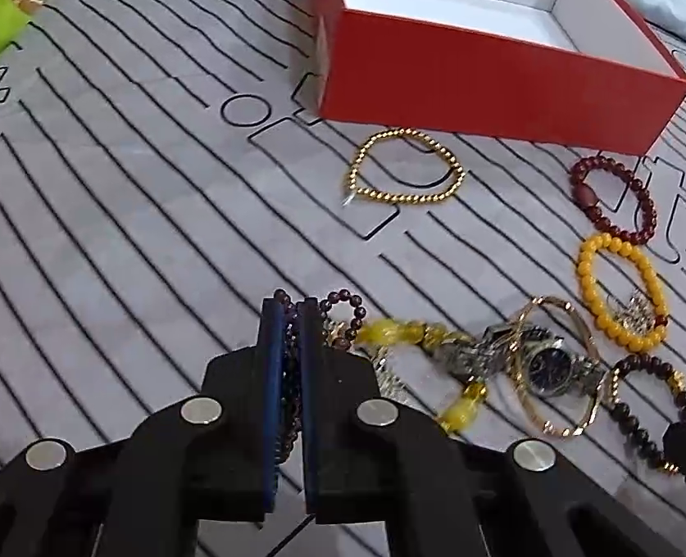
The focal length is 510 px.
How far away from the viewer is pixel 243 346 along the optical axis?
183 mm

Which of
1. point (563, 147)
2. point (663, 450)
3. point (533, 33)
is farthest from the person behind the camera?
point (533, 33)

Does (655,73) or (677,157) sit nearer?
(655,73)

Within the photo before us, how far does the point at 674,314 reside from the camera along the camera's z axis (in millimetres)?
232

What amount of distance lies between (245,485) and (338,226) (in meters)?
0.16

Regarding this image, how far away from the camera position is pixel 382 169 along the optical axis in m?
0.24

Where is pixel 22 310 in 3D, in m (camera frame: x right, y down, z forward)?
(-0.120, 0.017, 0.164)

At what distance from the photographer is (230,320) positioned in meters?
0.19

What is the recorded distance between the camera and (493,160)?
0.26 metres

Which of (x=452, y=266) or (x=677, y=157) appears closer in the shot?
(x=452, y=266)

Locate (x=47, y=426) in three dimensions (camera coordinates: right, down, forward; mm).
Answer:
(-98, 56, 148)

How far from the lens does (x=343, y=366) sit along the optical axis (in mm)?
95

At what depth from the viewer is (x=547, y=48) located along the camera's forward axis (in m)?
0.21

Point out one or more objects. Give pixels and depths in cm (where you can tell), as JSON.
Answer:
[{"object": "red bracelet", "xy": [590, 190]}, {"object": "gold bead bracelet", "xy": [402, 135]}, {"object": "yellow bracelet", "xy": [590, 279]}, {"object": "bed", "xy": [126, 181], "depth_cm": 20.2}]

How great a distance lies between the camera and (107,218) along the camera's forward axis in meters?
0.19

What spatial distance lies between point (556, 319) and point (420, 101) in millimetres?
125

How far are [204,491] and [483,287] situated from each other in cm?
17.3

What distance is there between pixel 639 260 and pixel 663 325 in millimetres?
40
